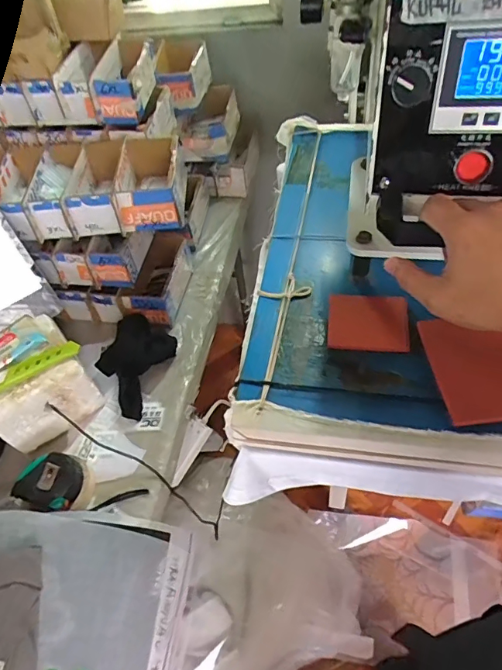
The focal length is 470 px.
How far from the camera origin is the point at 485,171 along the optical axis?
1.199 feet

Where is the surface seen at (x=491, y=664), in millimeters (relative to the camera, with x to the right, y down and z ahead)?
(158, 216, 307)

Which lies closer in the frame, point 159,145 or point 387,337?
point 387,337

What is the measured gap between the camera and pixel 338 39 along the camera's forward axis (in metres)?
0.481

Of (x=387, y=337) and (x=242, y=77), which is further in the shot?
(x=242, y=77)

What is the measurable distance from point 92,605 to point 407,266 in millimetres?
515

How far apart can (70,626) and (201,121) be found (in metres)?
0.929

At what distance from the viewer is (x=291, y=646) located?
2.880ft

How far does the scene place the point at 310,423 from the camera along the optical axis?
484 millimetres

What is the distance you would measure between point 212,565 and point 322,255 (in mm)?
639

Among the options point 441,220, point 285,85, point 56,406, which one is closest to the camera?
point 441,220

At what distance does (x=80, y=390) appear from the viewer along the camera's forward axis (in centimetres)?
68.3

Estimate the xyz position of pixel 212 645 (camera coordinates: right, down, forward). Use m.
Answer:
(-0.069, 0.557, 0.837)

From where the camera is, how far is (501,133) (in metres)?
0.359

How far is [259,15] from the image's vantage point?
3.111ft

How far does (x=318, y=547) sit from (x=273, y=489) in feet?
1.570

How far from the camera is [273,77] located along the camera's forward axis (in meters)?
0.895

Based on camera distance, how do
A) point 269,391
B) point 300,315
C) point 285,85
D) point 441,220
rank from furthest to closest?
point 285,85 → point 300,315 → point 269,391 → point 441,220

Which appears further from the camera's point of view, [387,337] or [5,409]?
[5,409]

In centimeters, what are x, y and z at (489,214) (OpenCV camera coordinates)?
(17.0, -8.6, 33.3)

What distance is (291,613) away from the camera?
35.72 inches

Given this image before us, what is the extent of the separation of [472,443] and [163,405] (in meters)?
0.446

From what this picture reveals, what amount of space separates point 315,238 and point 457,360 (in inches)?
10.21
